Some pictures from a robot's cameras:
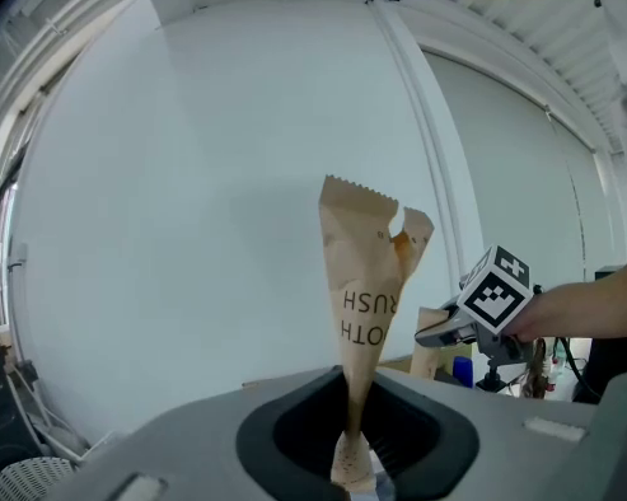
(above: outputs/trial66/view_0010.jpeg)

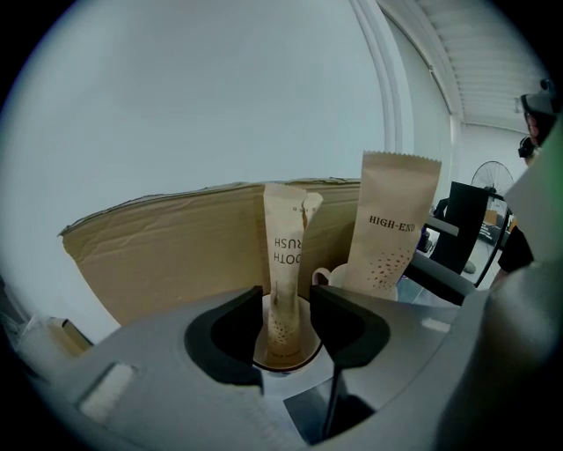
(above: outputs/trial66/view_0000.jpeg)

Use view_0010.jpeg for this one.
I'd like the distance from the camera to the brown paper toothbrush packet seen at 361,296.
That's 7.3 cm.

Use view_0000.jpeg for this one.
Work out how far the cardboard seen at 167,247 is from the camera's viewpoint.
The depth is 11.4 cm.

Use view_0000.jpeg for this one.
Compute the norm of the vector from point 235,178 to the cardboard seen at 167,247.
Somewhere around 10.7 cm.

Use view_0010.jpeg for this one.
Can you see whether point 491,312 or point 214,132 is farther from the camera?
Point 214,132 sits farther back.

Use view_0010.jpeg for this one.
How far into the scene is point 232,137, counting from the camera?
It's about 49.0 cm away.

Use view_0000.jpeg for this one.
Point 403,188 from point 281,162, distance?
About 13.5 cm, straight-line.

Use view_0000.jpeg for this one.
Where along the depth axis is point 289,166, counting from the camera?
Depth: 16.7 cm.

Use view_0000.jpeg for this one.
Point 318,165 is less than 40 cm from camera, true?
Yes

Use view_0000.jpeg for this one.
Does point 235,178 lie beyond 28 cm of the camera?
No

